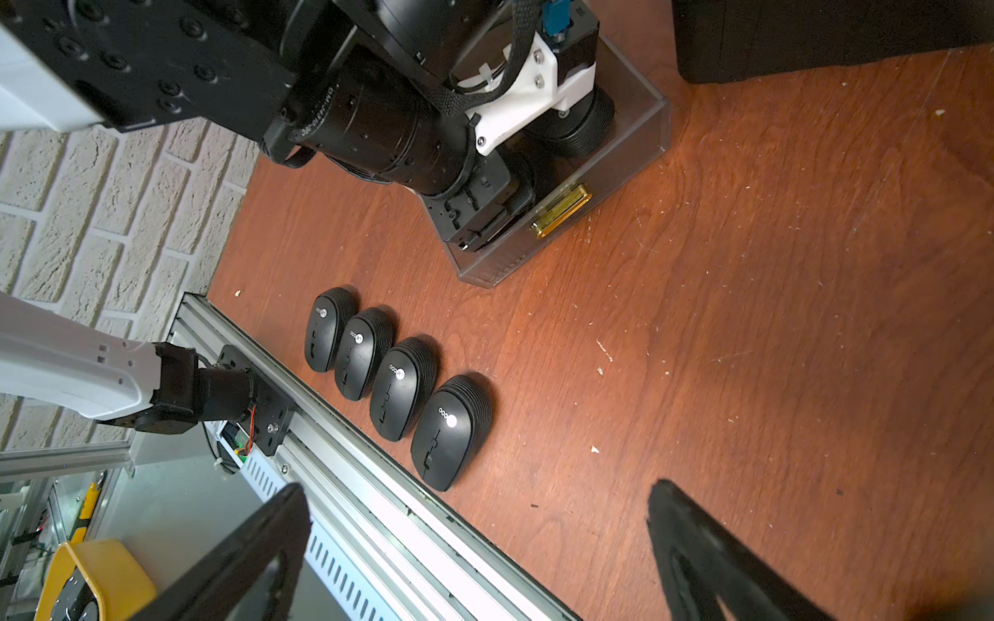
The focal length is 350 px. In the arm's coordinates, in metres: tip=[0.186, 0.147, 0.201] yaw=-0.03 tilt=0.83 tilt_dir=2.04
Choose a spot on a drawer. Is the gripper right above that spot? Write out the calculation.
Drawer: at (515, 263)
Going straight down, the gripper lands at: (604, 437)
Gap right in the picture ≈ -0.064 m
Gap up in the picture ≈ 0.136 m
Picture right, in the arm's axes = (cos(yaw), sin(yaw)) = (cos(-0.03), sin(-0.03)) = (1.000, -0.030)
Picture up, in the arm's axes = (-sin(yaw), cos(yaw)) = (0.030, 1.000)
Move = gap right × picture right + gap up × picture up = -0.064 × (1.000, -0.030) + 0.136 × (0.030, 1.000) = (-0.060, 0.138) m
Goal = tip + move = (0.186, 0.147) + (-0.060, 0.138) = (0.126, 0.285) m
Distance to move = √((-0.060)² + 0.138²) = 0.150 m
Lined up (within 0.02 m)? 0.150 ≥ 0.02, so no
